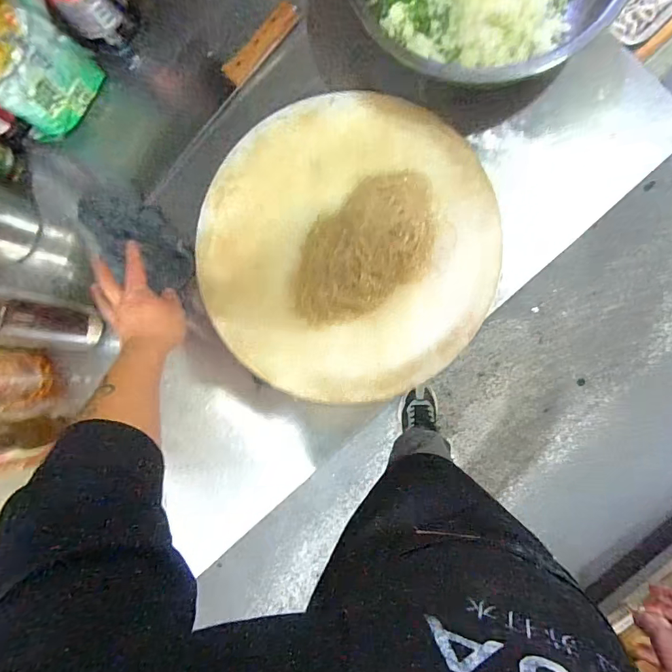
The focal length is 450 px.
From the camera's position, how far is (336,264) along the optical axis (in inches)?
23.14

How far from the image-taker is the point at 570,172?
1.963ft

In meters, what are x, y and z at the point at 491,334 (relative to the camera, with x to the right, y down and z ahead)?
(0.487, 0.000, 1.334)

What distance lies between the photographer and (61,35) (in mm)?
677

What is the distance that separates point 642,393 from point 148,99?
142.0 centimetres

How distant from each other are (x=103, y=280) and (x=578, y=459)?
4.268 feet

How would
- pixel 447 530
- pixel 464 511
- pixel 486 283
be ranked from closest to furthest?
pixel 447 530 → pixel 464 511 → pixel 486 283

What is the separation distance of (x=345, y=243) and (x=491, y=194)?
0.201m

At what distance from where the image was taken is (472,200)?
23.00 inches

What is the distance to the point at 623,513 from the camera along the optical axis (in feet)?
3.916

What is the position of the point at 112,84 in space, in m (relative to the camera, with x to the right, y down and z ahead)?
(-0.322, -0.368, 0.739)

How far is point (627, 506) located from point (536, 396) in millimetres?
411

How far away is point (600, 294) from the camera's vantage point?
1336 millimetres

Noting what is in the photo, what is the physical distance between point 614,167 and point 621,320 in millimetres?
898

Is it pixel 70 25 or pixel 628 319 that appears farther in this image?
pixel 628 319

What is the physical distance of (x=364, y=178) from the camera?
603 millimetres

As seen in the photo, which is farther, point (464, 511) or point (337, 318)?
point (337, 318)

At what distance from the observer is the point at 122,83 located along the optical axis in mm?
744

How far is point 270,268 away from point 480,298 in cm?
28.6

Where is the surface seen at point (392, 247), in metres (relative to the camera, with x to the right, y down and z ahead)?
(0.077, -0.111, 0.578)

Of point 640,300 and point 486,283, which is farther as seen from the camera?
point 640,300

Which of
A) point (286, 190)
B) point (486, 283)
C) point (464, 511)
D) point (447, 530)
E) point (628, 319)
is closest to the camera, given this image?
point (447, 530)

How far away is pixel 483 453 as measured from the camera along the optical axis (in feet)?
4.301
